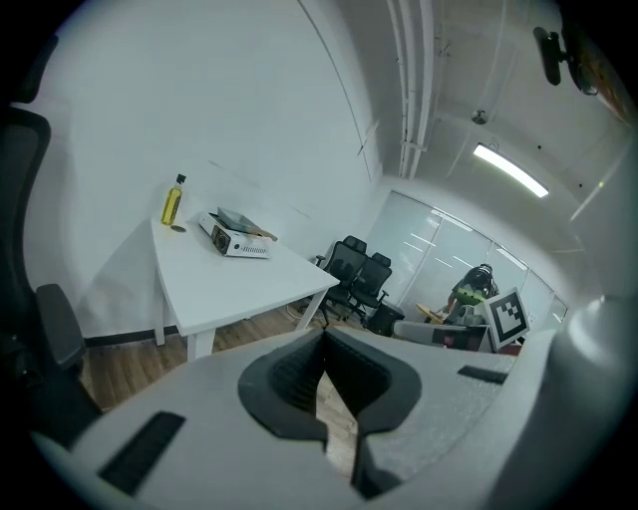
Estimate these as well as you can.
**Is pixel 416,178 farther from the camera than pixel 217,237, or is it the other way around?**
Pixel 416,178

**Give me the range from the camera to pixel 399,257. Use meters. A rough figure will do.**
About 2.6 metres

**Please report the distance between the lens and pixel 436,252. Use meters. A rough figure will do.**
About 2.3 metres

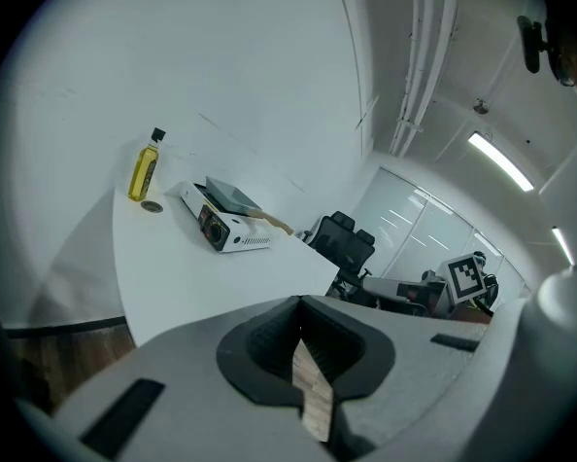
**Is pixel 403,285 farther from the camera than pixel 413,249, or is it the other way around?**
Pixel 413,249

**Give me the range from the camera to pixel 360,183. Use meters. A rough figure will do.**
About 2.5 metres

**Please report the distance between the lens and pixel 249,90. Use meters. A rough figure will do.**
About 0.4 metres

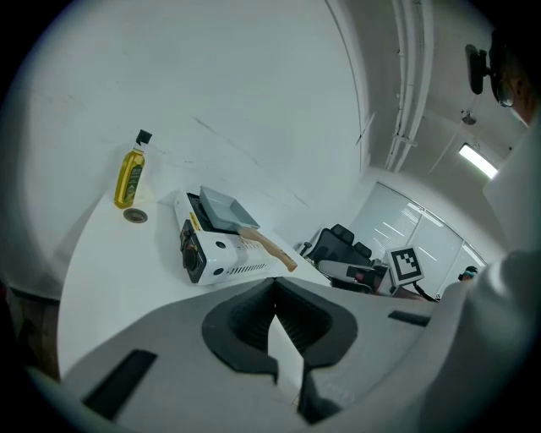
**Is pixel 187,226 farther from the camera than pixel 184,126, or is it the other way around?**
Pixel 184,126

**Give me the range from the camera to pixel 222,202. Use meters. A rough figure will do.**
About 0.5 metres

**Please report the distance between the lens and pixel 248,225. Use meters. A rough figure will do.**
About 0.4 metres

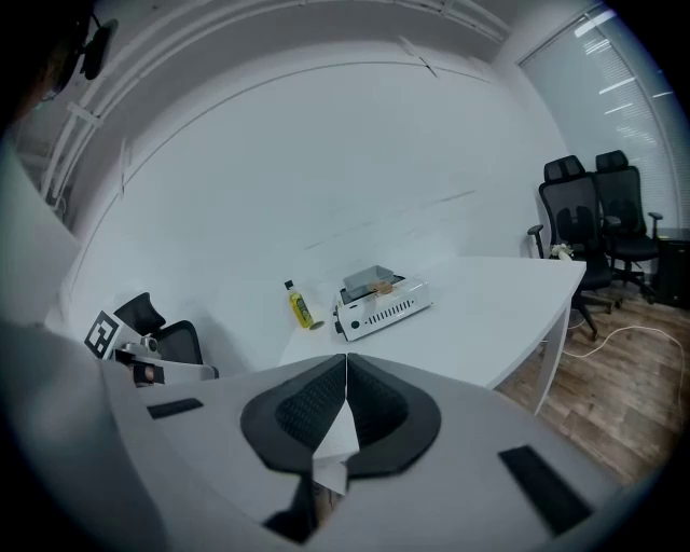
**Is pixel 343,189 farther from the camera than pixel 405,309, or is it the other way around?**
Pixel 343,189

**Give me the range from the camera to pixel 427,329. Use meters. A rough figure will do.**
About 0.3 metres

**Please report the distance between the lens and pixel 218,179. Use meters. A rough figure will do.**
About 0.6 metres

